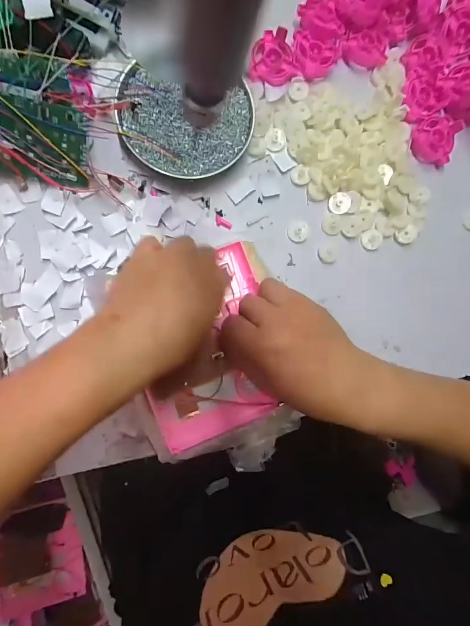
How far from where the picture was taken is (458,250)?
1.300ft

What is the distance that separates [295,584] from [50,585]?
58.6 centimetres

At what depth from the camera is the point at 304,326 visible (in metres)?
0.249

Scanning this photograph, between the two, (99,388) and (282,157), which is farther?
(282,157)

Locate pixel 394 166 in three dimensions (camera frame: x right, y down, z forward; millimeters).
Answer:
(178, -165, 375)

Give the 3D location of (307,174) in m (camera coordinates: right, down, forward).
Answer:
(0.080, -0.153, 0.370)

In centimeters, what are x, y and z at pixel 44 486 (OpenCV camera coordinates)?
(-33.5, 30.6, 59.1)

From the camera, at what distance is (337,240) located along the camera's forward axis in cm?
37.8

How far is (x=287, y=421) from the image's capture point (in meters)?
0.327

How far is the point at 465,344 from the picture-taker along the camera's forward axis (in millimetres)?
394

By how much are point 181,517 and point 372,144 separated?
47.6cm

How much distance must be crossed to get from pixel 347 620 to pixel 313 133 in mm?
414

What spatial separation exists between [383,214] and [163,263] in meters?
0.273

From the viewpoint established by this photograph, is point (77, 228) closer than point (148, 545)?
Yes

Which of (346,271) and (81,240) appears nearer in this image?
(81,240)

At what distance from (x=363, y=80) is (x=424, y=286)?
24.8 centimetres

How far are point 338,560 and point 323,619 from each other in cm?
3.4

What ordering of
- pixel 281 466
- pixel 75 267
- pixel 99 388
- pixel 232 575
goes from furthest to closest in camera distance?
pixel 281 466
pixel 75 267
pixel 232 575
pixel 99 388

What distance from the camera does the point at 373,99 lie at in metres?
0.380

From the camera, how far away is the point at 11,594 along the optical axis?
1.877 feet

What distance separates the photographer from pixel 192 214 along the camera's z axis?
14.03 inches

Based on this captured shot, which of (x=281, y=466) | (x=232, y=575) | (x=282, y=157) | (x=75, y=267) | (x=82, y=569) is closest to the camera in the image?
(x=232, y=575)

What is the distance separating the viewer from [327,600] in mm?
203
